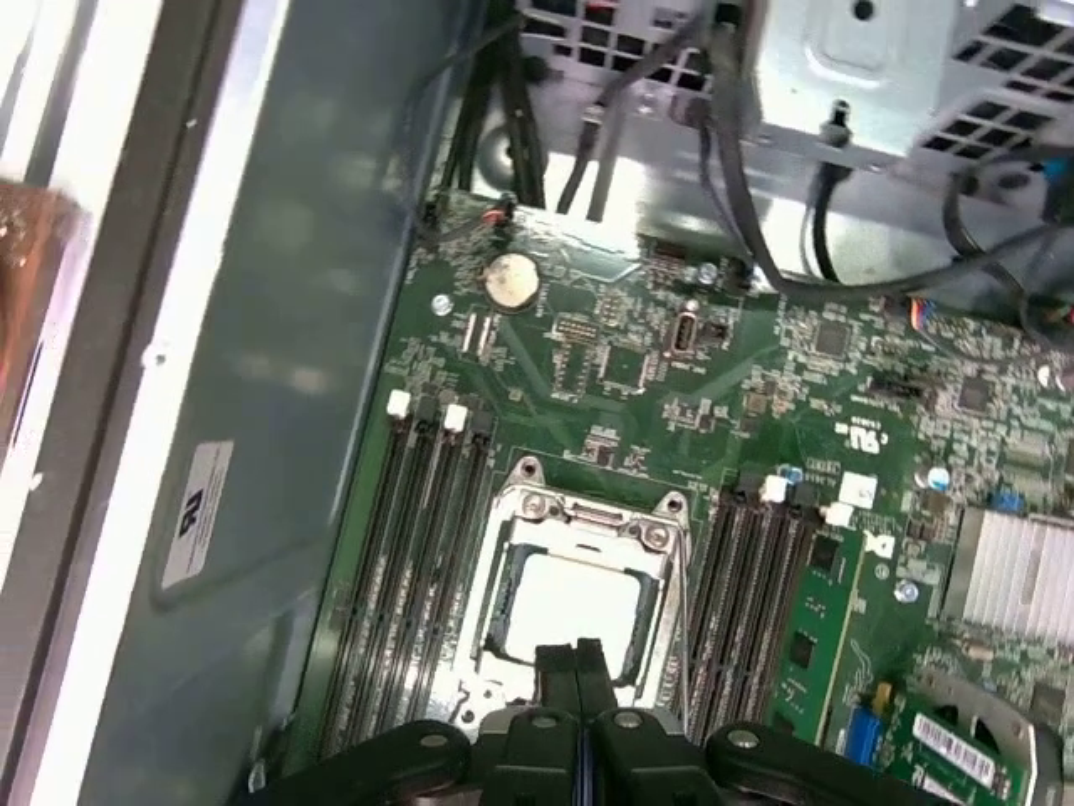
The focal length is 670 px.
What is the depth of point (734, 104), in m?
0.183
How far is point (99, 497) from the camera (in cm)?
9.8
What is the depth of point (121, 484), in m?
0.099
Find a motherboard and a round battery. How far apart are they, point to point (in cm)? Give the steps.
Motherboard: at (638, 371), depth ≈ 25.0 cm
Round battery: at (512, 277), depth ≈ 24.5 cm
Gap across the image ≈ 5.8 cm
Depth gap = 25.0 - 24.5 = 0.5 cm
Total distance = √(gap across the image² + depth gap²) = √(5.8² + 0.5²) = 5.8 cm
